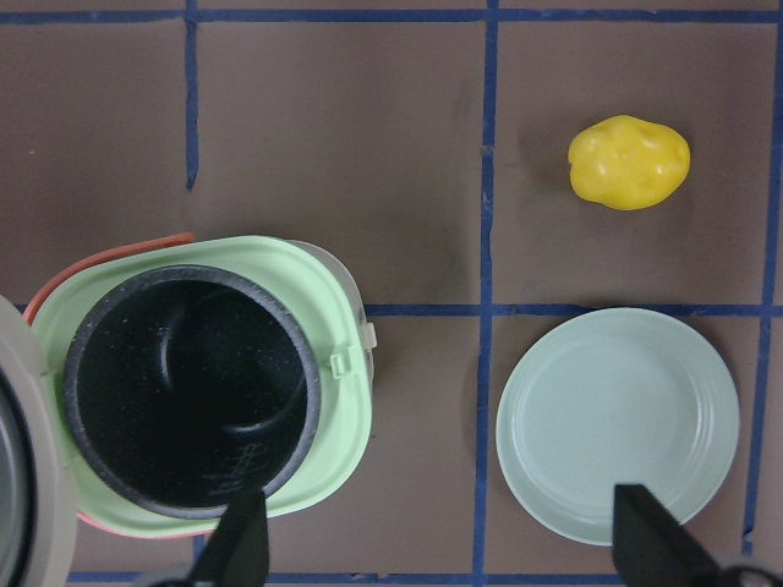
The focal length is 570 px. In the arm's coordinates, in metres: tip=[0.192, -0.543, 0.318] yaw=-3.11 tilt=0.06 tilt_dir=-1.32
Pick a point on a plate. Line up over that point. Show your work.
Plate: at (624, 396)
Spot straight below the gripper: (414, 347)
Gap right in the picture ≈ 0.177 m
Gap up in the picture ≈ -0.046 m
Picture right, in the arm's axes = (cos(yaw), sin(yaw)) = (cos(-3.11), sin(-3.11)) = (-1.000, -0.032)
Picture up, in the arm's axes = (-sin(yaw), cos(yaw)) = (0.032, -1.000)
Move = gap right × picture right + gap up × picture up = 0.177 × (-1.000, -0.032) + (-0.046) × (0.032, -1.000) = (-0.178, 0.040) m
Target = tip + move = (0.192, -0.543) + (-0.178, 0.040) = (0.014, -0.503) m
Distance to move = √((-0.178)² + 0.040²) = 0.182 m
Lined up to begin with (within 0.02 m)? 0.182 ≥ 0.02, so no
